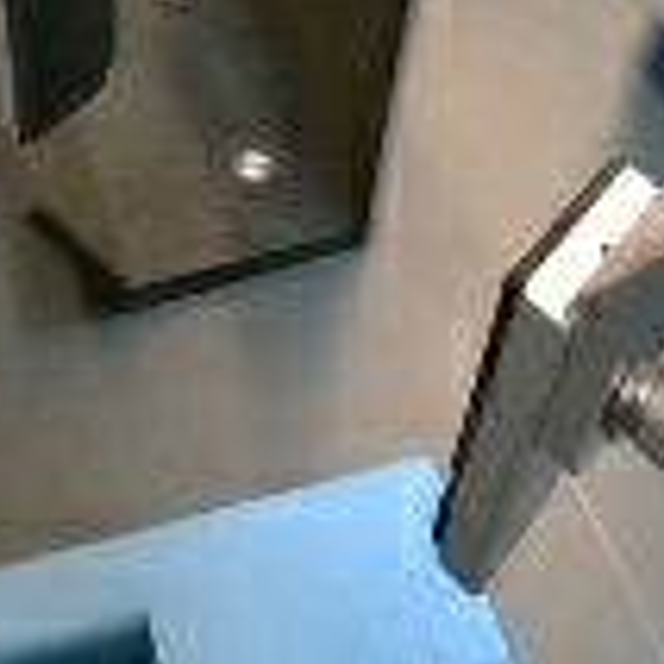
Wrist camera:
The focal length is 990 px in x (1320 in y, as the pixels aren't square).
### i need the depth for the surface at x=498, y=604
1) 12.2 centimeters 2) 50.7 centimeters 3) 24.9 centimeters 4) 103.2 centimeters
3

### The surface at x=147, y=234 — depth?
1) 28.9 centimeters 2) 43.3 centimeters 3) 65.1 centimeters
1

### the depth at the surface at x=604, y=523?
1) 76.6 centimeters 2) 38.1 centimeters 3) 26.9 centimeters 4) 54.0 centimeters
3

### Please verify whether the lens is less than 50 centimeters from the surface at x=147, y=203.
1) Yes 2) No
1

